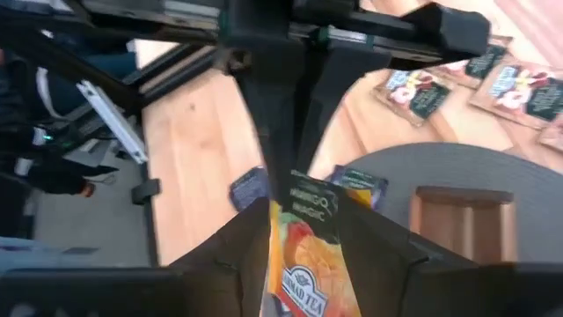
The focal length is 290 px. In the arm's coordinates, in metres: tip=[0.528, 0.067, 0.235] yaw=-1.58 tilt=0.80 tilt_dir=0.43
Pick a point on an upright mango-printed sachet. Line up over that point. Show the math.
Upright mango-printed sachet: at (303, 246)
Spot straight below the gripper: (318, 215)
Offset right in the picture ~ -0.010 m
Offset up in the picture ~ -0.012 m
Picture right, in the arm's axes = (cos(yaw), sin(yaw)) = (cos(-1.58), sin(-1.58)) = (-0.009, -1.000)
Picture up, in the arm's axes = (-sin(yaw), cos(yaw)) = (1.000, -0.009)
Move = offset right * picture right + offset up * picture up = -0.010 * (-0.009, -1.000) + (-0.012) * (1.000, -0.009) = (-0.012, 0.010) m
Goal = tip + move = (0.528, 0.067) + (-0.012, 0.010) = (0.516, 0.077) m
Length of the move = sqrt((-0.012)**2 + 0.010**2) = 0.016 m
Already lined up (within 0.02 m)? 0.016 < 0.02, so yes
